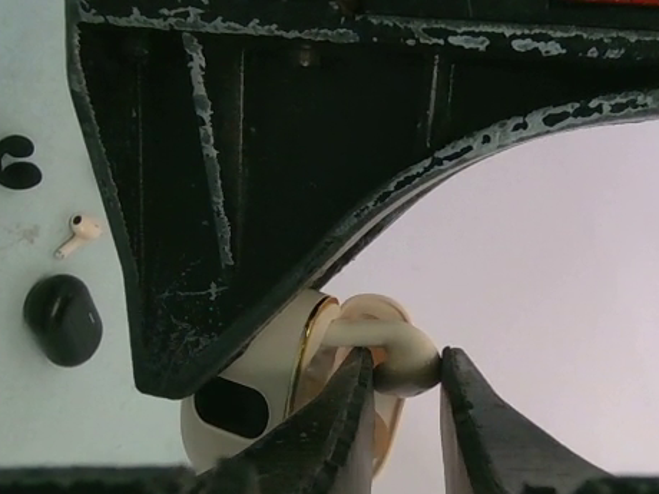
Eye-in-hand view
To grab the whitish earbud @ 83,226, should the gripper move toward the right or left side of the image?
left

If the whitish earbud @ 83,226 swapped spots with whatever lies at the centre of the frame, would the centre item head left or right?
left

